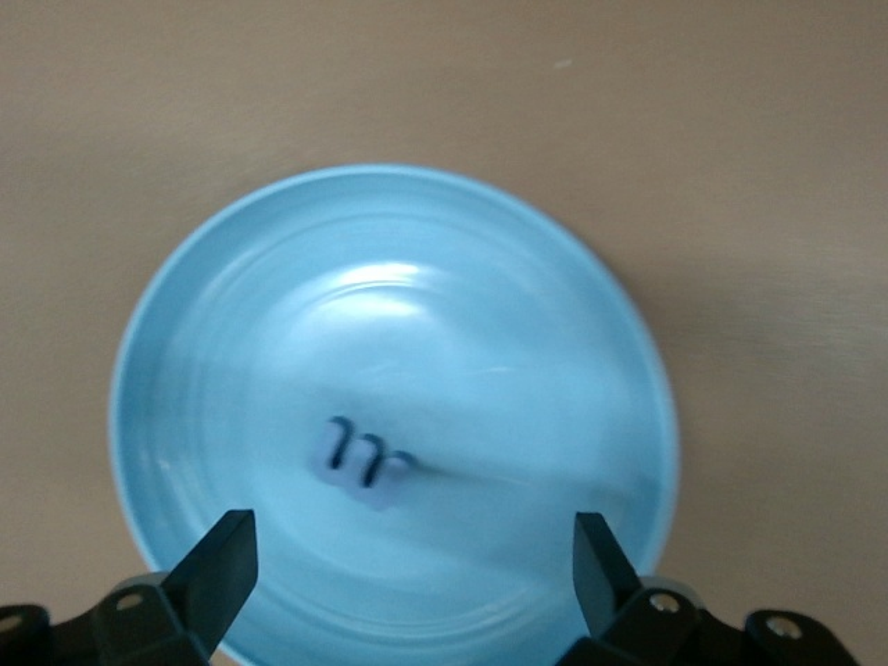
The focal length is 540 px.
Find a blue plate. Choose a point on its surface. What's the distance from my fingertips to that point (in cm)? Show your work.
Where the fingertips would meet: pixel (414, 542), depth: about 16.4 cm
Blue plate: pixel (380, 360), depth: about 20.0 cm
Forward = object depth - fingertip depth = 20.0 - 16.4 = 3.6 cm
Right of the fingertips: about -1.5 cm
Down from the fingertips: about -5.4 cm
Straight-line distance = sqrt(forward^2 + right^2 + down^2) = sqrt(3.6^2 + (-1.5)^2 + (-5.4)^2) = 6.7 cm
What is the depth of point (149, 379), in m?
0.197
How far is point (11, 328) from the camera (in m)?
0.222
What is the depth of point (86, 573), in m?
0.236
